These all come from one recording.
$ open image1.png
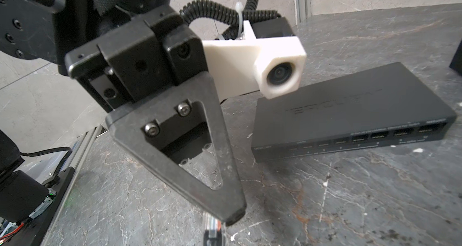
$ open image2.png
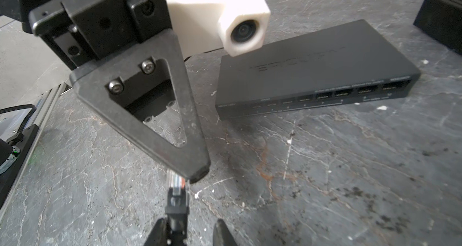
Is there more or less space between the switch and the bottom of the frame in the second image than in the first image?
More
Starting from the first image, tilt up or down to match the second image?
Down
